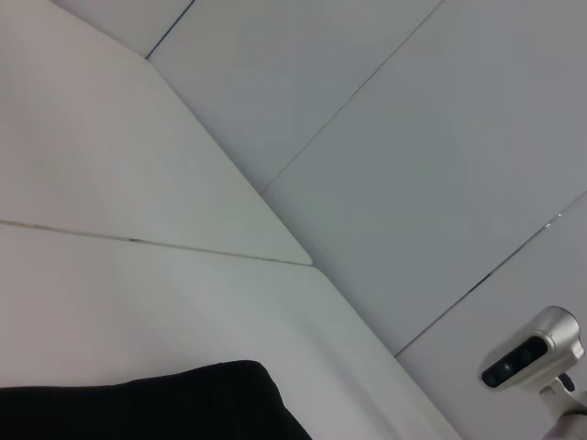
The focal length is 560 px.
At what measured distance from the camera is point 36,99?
23.65 inches

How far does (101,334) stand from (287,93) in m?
0.683

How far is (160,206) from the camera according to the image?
631mm

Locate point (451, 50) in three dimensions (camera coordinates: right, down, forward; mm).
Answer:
(254, -267, 872)

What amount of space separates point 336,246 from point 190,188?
0.293m

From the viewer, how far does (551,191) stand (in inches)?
31.71

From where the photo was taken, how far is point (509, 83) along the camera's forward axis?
2.738 feet

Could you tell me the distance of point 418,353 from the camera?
34.15 inches

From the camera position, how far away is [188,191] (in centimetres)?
73.6

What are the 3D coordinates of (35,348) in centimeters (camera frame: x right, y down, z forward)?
(-15.0, 7.5, 33.7)

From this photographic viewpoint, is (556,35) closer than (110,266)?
No

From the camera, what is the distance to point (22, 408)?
0.274 meters

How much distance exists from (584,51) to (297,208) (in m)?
0.488

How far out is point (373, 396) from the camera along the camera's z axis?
0.682m

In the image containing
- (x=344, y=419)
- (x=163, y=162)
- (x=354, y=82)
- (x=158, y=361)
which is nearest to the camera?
(x=158, y=361)

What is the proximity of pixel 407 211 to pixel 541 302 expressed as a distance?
0.760 ft

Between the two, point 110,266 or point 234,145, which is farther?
point 234,145

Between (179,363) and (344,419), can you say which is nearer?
(179,363)

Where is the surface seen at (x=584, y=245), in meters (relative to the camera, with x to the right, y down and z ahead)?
(0.413, 0.031, 0.785)

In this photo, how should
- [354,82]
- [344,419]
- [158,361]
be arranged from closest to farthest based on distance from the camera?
[158,361] → [344,419] → [354,82]

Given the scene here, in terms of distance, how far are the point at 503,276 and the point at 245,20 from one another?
627 millimetres

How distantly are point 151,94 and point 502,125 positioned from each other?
0.564 metres

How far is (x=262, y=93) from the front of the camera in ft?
3.306
